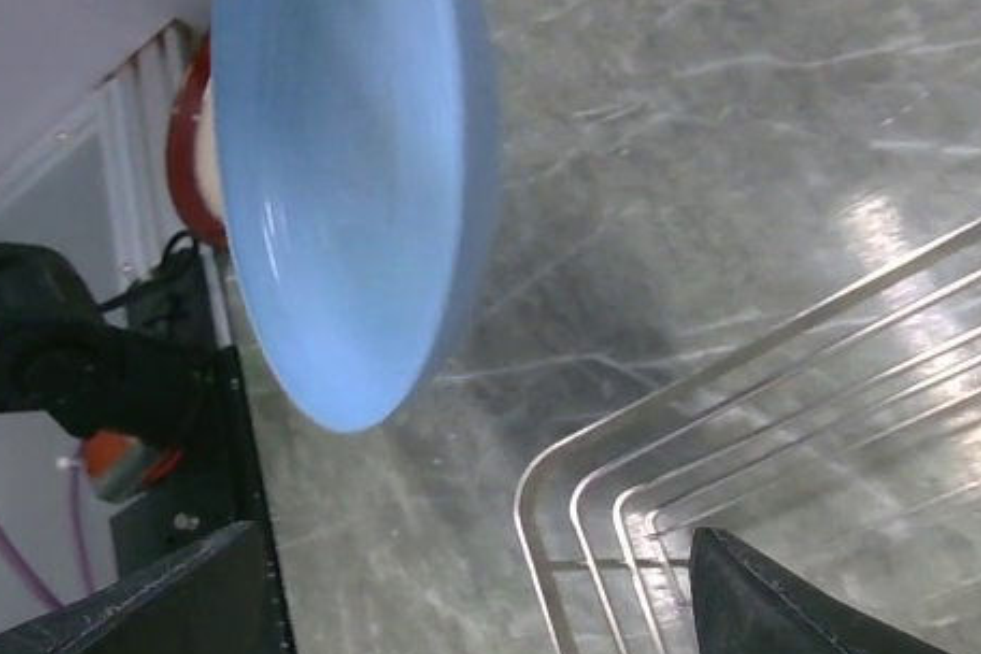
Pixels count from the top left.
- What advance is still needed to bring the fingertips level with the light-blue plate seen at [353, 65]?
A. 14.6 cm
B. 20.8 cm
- B
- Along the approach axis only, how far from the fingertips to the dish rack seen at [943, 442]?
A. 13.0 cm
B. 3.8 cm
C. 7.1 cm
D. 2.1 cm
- A
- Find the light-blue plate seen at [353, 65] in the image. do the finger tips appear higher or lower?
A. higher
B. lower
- B
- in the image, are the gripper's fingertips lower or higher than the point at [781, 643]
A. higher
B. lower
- A
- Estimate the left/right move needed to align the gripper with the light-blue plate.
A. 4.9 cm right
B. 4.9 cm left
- B
